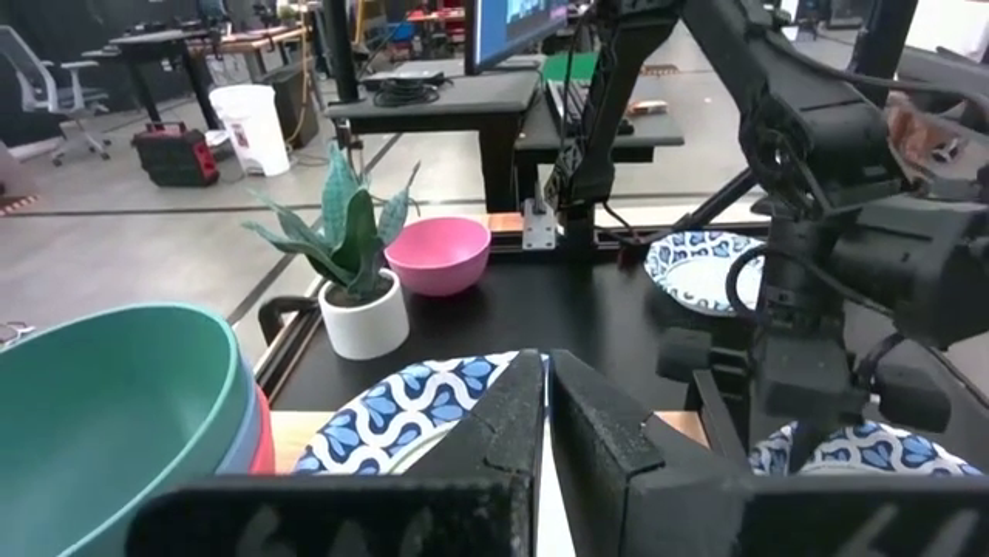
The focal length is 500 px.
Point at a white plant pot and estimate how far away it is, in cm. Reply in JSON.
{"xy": [368, 327], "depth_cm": 58.2}
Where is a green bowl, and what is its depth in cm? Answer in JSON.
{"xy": [125, 392], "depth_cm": 25.7}
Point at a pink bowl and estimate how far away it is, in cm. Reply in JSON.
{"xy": [427, 245], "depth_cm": 74.1}
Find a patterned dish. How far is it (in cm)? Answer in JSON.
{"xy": [691, 257], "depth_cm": 70.5}
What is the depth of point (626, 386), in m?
0.53
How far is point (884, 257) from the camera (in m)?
0.28
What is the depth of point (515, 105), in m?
1.06
